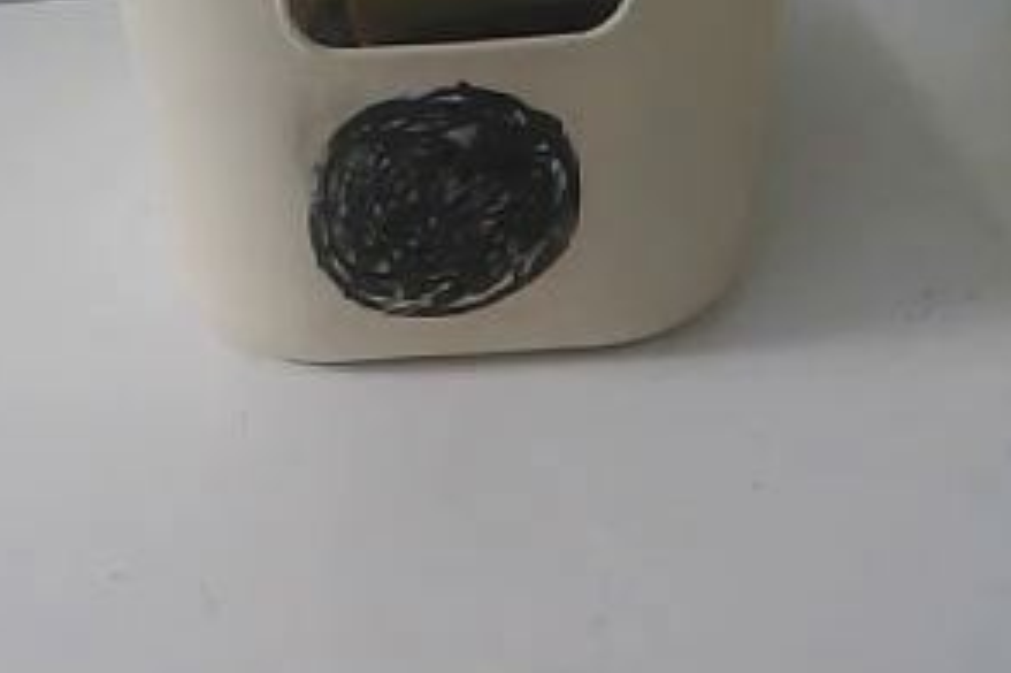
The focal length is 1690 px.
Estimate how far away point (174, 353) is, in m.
0.44
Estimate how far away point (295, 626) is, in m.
0.35
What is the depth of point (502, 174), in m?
0.37
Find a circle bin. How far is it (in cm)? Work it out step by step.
Position in the image: (453, 84)
Endpoints: (139, 69), (774, 69)
Apparent span = 774 - 139 = 635 px
Physical span ~ 14.0 cm
Distance = focal length * physical span / apparent span = 1690 * 14.0 / 635 = 37.3 cm
